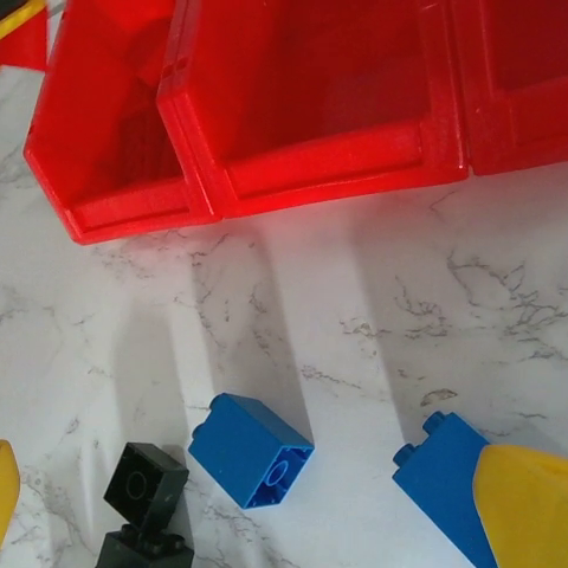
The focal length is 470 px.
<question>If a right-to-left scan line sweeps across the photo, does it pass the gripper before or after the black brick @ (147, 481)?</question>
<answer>before</answer>
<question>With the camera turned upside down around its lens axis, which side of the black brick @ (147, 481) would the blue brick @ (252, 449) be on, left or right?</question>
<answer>left</answer>
